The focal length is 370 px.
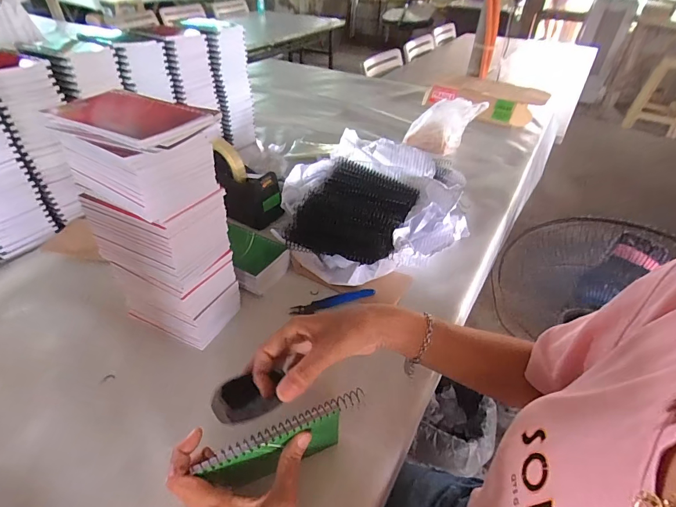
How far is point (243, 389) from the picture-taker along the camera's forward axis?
36.5cm

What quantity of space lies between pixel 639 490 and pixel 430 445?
73.7 centimetres

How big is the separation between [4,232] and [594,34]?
2914 mm

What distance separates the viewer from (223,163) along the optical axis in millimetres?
651

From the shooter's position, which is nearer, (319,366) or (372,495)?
(319,366)

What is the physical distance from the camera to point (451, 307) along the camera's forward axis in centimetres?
56.9

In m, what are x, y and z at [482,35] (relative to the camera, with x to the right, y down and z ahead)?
(0.420, -0.633, 1.076)

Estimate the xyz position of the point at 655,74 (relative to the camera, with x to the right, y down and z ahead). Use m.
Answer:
(1.793, -1.012, 2.088)

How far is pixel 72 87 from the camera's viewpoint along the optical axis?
0.591m

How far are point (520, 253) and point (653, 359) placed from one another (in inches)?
22.88

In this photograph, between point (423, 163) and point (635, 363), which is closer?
point (635, 363)

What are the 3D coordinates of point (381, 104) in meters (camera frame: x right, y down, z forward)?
(0.135, -0.462, 1.151)

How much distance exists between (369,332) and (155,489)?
255mm

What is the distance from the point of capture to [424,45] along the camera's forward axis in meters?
1.880

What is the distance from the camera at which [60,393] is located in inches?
16.36

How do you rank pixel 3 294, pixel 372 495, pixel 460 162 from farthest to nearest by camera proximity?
pixel 460 162 → pixel 3 294 → pixel 372 495

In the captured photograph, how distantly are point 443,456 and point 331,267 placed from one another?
0.556m

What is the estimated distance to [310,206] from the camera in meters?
0.597

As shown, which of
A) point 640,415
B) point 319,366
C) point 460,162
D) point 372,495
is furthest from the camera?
point 460,162

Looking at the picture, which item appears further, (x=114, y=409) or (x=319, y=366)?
(x=114, y=409)

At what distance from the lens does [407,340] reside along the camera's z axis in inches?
14.76

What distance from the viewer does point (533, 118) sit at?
0.994 m

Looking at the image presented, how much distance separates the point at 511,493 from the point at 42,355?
1.712 ft
